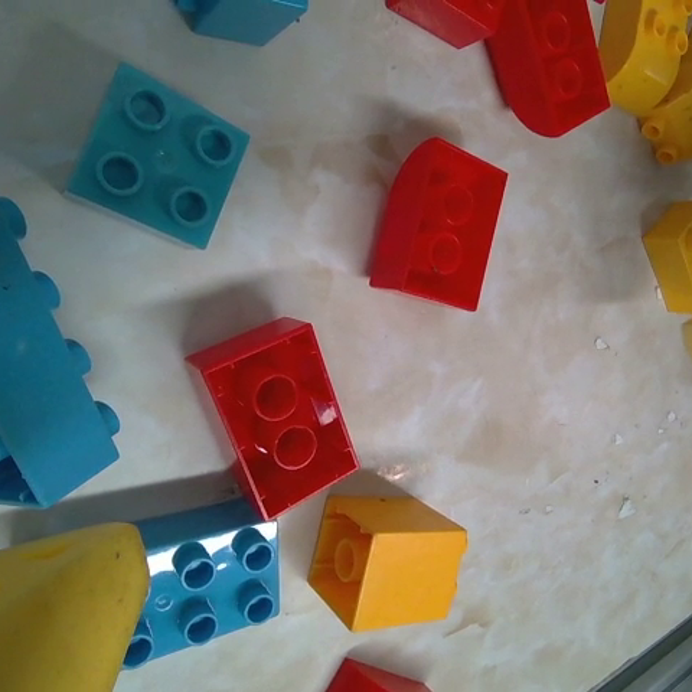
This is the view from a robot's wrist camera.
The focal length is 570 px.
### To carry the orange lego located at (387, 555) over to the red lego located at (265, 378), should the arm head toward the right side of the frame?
No

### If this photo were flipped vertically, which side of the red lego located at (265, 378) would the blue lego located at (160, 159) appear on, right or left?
Left

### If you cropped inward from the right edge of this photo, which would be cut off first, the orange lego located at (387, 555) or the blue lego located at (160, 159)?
The orange lego

